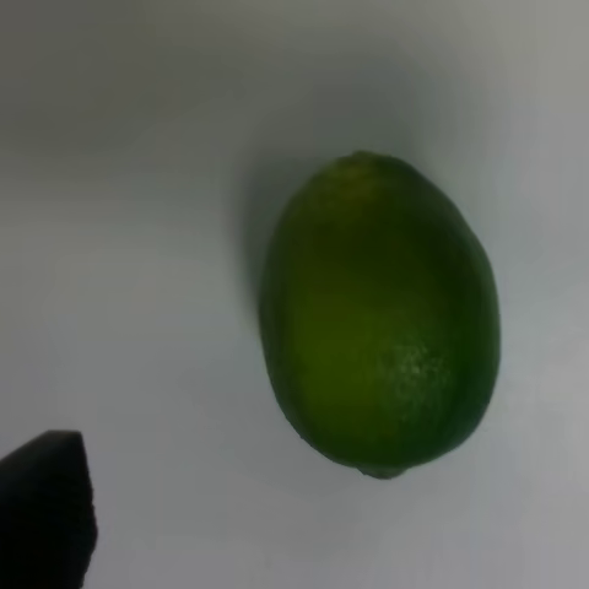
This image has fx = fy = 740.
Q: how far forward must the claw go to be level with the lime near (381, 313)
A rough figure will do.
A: 5 cm
